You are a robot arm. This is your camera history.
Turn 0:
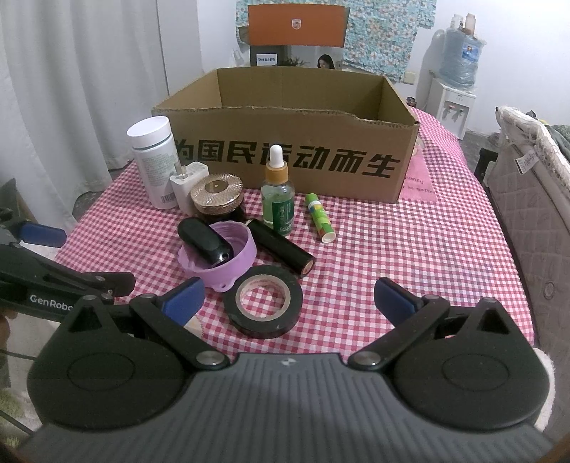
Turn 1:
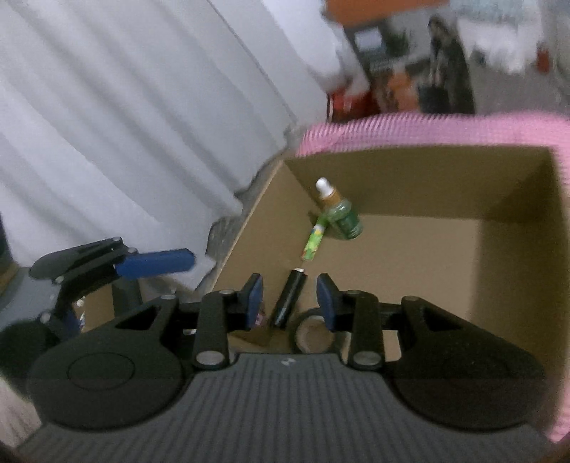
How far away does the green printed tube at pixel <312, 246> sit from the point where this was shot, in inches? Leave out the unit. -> 14
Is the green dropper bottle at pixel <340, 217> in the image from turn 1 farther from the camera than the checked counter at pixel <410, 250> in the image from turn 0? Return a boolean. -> true
